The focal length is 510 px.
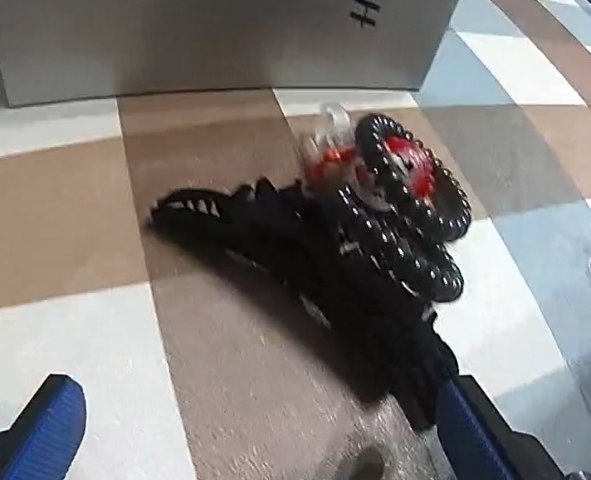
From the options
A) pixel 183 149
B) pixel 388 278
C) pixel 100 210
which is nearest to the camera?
pixel 388 278

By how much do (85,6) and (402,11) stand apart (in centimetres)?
11.8

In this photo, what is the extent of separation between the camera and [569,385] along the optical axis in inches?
5.98

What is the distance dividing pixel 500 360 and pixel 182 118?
0.465 ft

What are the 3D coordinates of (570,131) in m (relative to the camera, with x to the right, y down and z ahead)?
(0.145, -0.057, 0.237)

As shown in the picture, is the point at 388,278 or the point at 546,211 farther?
the point at 546,211

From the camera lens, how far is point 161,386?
0.420 ft

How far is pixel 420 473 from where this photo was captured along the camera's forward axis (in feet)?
0.418

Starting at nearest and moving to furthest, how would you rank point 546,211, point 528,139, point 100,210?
point 100,210, point 546,211, point 528,139

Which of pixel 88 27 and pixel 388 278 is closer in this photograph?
pixel 388 278

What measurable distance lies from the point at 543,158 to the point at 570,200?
0.081 feet

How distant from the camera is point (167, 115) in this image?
7.27 inches

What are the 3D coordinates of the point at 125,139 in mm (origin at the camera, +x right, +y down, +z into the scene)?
(-61, -36, 174)

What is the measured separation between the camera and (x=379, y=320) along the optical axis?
138 mm

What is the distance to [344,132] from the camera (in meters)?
0.176

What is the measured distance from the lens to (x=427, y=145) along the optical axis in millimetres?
203

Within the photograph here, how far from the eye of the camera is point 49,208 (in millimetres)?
152

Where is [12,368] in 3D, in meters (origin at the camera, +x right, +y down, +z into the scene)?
(-0.077, 0.035, 0.121)

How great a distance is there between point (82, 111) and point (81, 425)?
0.399ft

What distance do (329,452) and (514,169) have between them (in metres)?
0.146

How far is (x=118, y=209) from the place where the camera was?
15.7 cm

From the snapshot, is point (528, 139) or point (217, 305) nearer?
point (217, 305)

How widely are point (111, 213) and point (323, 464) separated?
99 mm
